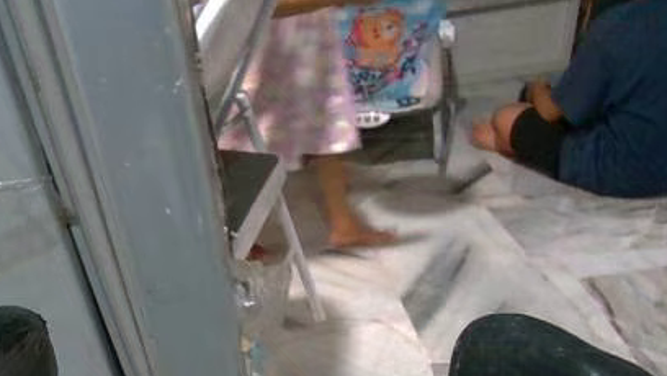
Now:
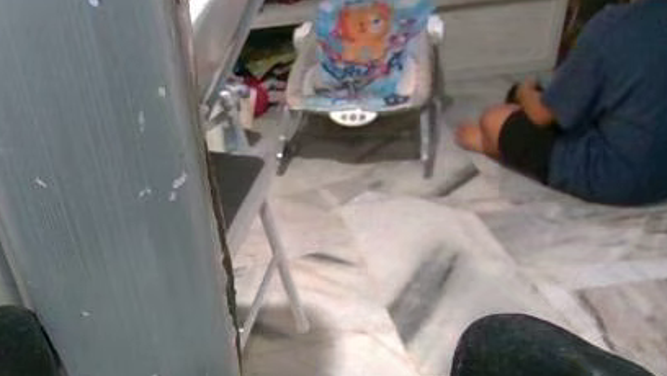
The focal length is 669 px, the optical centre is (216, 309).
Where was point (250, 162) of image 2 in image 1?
[265, 161]
